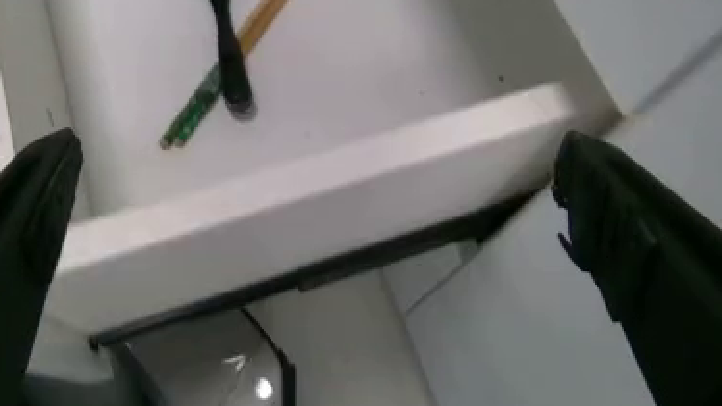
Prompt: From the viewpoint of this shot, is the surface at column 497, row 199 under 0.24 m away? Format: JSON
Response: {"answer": false}

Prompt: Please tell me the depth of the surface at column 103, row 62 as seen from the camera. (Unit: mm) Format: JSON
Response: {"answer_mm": 441}

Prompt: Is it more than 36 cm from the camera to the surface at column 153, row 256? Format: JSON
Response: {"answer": false}

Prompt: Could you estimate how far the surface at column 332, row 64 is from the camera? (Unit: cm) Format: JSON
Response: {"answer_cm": 44.7}

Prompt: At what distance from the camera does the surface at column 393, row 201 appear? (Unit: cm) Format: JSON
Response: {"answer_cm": 31.5}

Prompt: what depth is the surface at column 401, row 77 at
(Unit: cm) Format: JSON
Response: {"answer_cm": 44.3}

